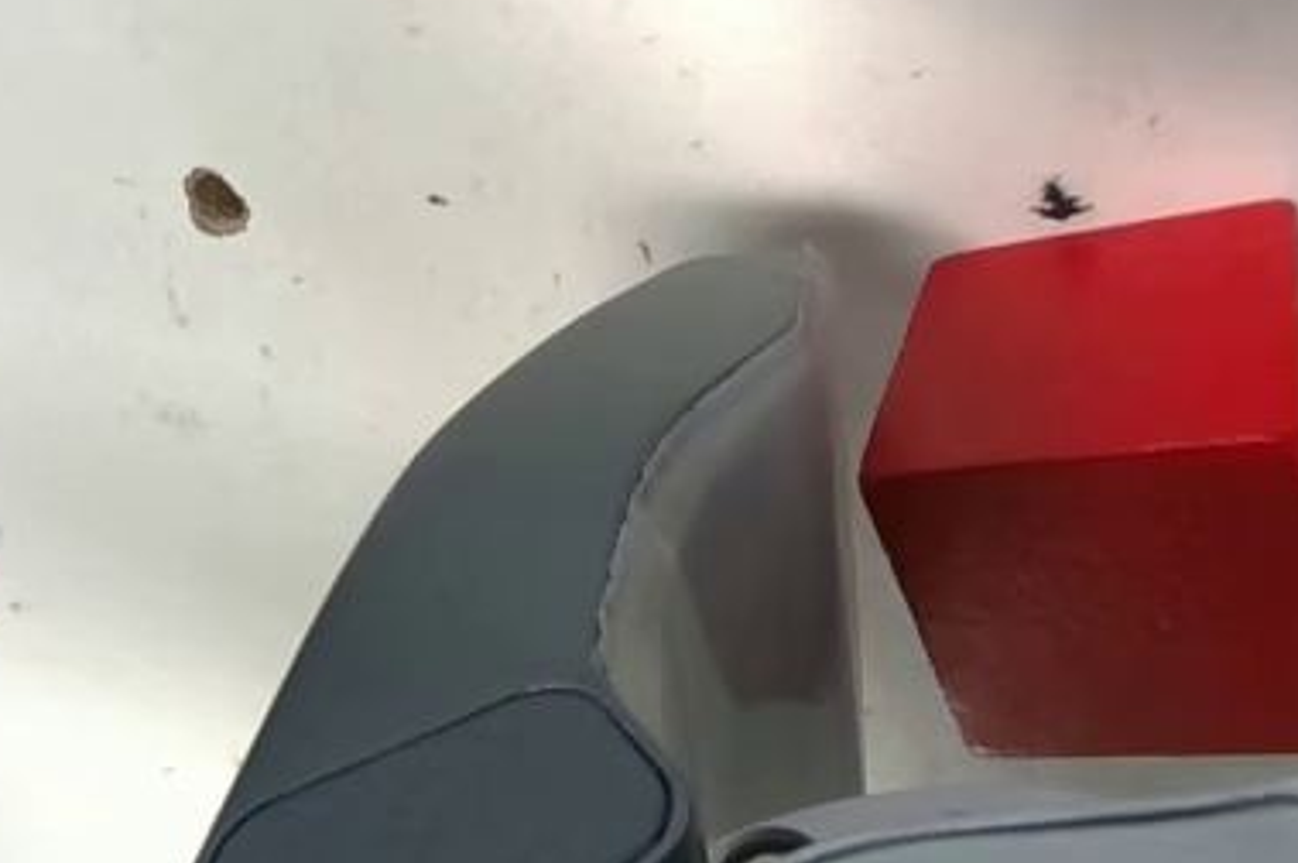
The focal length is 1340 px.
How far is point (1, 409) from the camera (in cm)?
21.4
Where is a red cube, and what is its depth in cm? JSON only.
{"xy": [1104, 470], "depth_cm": 11.5}
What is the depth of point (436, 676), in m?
0.08
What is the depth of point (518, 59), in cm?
15.2
